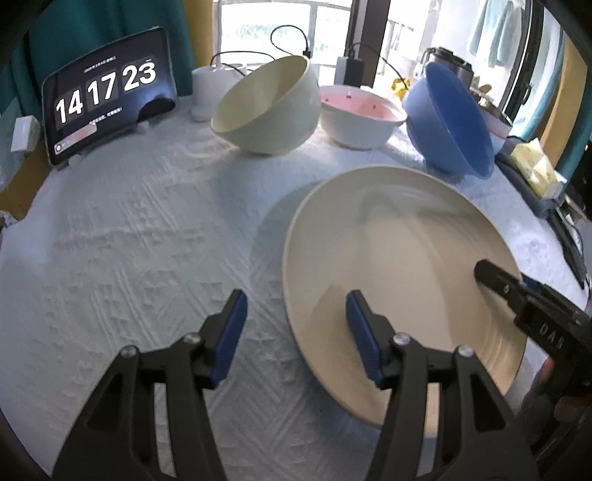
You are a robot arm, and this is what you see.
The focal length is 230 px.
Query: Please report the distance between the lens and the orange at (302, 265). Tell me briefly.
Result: I don't see any orange in this image.
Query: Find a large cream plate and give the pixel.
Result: (400, 259)
